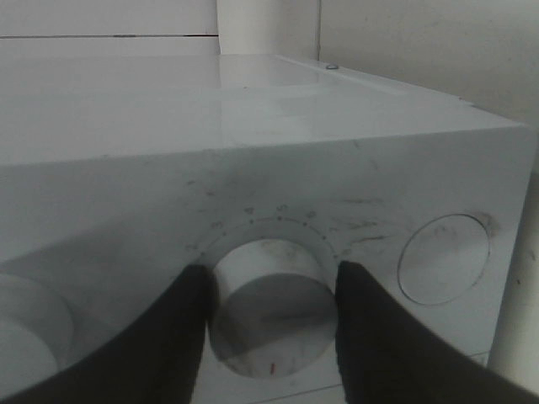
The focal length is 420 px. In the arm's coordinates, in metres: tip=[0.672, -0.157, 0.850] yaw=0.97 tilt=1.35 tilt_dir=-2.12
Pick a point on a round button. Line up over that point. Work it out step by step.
Round button: at (444, 258)
Spot straight below the gripper: (269, 294)
Offset right in the picture ≈ -0.010 m, ignoring height (the point only appears right of the landing spot because of the viewpoint)
Offset up in the picture ≈ -0.003 m
Picture right, in the arm's axes = (cos(yaw), sin(yaw)) = (cos(0.97), sin(0.97)) = (0.565, 0.825)
Picture up, in the arm's axes = (-sin(yaw), cos(yaw)) = (-0.825, 0.565)
Move = offset right · picture right + offset up · picture up = -0.010 · (0.565, 0.825) + (-0.003) · (-0.825, 0.565) = (-0.003, -0.010) m
Goal = tip + move = (0.672, -0.157) + (-0.003, -0.010) = (0.669, -0.167) m
Distance to move = √((-0.003)² + (-0.010)²) = 0.010 m
Lined up before moving (within 0.02 m)? 0.010 < 0.02, so yes
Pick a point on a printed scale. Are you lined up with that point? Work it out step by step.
Printed scale: at (278, 211)
Spot straight below the gripper: (269, 294)
Offset right in the picture ≈ -0.011 m, ignoring height (the point only appears right of the landing spot because of the viewpoint)
Offset up in the picture ≈ 0.020 m
Picture right, in the arm's axes = (cos(yaw), sin(yaw)) = (cos(0.97), sin(0.97)) = (0.565, 0.825)
Picture up, in the arm's axes = (-sin(yaw), cos(yaw)) = (-0.825, 0.565)
Move = offset right · picture right + offset up · picture up = -0.011 · (0.565, 0.825) + 0.020 · (-0.825, 0.565) = (-0.023, 0.002) m
Goal = tip + move = (0.672, -0.157) + (-0.023, 0.002) = (0.649, -0.155) m
Distance to move = √((-0.023)² + 0.002²) = 0.023 m
Lined up (within 0.02 m)? 0.023 ≥ 0.02, so no
